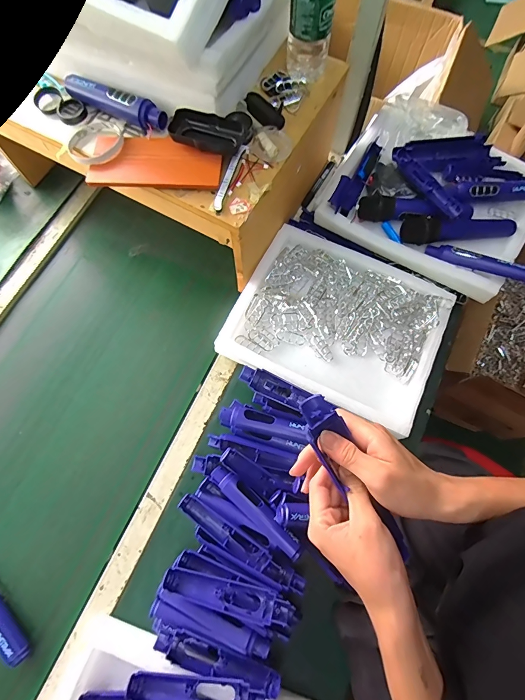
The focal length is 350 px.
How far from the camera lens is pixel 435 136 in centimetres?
70.7

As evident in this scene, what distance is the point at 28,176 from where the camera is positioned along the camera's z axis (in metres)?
0.747

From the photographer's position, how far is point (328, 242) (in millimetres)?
687

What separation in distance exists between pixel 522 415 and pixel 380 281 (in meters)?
0.524

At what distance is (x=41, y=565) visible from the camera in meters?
0.543

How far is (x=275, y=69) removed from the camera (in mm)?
610

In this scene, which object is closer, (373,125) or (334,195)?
(334,195)

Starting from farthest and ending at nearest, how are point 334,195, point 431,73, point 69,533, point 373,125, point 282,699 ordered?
point 431,73
point 373,125
point 334,195
point 69,533
point 282,699

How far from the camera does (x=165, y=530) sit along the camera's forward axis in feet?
1.856

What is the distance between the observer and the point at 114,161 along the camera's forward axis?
1.733ft

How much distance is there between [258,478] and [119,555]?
246 millimetres

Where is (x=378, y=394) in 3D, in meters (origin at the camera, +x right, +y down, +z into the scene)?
(0.198, 0.076, 0.607)

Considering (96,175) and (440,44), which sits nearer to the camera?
(96,175)

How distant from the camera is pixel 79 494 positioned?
58.8 cm

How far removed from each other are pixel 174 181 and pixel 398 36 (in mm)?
1061

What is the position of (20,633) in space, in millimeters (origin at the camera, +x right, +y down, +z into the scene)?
(-351, 411, 513)

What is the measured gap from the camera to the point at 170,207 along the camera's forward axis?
0.544 meters

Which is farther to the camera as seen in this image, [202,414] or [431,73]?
[431,73]

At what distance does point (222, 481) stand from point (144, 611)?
22.3cm

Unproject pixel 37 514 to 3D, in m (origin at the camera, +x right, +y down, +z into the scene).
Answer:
(-0.363, 0.264, 0.569)

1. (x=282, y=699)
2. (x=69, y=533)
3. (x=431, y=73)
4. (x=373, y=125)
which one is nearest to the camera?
(x=282, y=699)

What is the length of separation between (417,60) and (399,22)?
0.116 meters

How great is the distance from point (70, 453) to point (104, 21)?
62.9 centimetres
